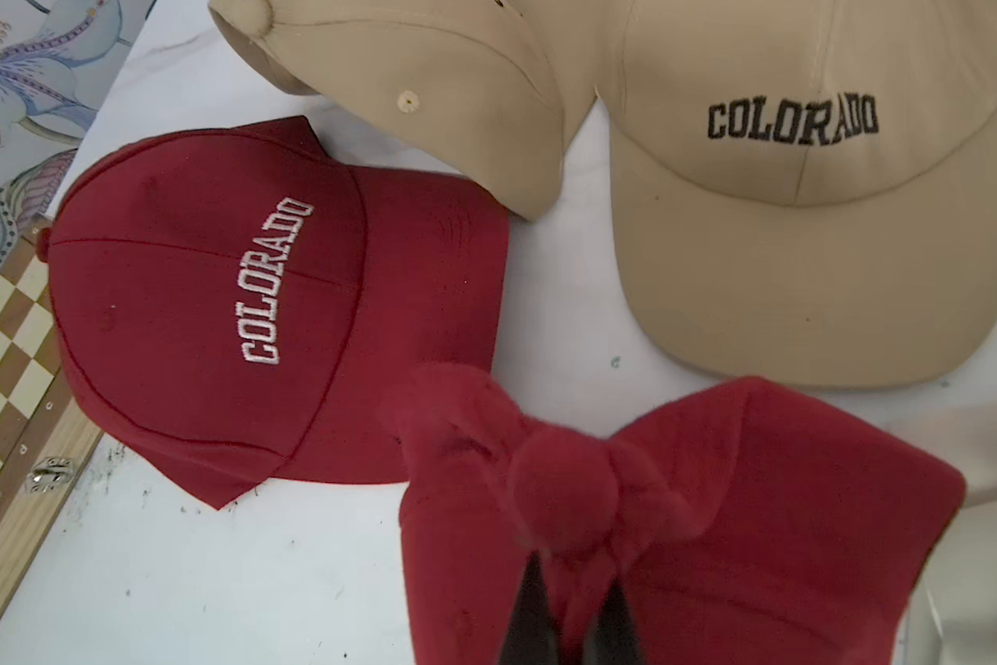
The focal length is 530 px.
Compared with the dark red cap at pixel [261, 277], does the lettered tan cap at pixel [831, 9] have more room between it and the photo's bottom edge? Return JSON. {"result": "yes"}
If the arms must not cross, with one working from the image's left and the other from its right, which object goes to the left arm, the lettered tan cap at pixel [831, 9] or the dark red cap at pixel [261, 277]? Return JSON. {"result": "the dark red cap"}
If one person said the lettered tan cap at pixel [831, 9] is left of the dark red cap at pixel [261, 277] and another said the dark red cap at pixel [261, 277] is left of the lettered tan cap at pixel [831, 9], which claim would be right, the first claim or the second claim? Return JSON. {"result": "the second claim"}
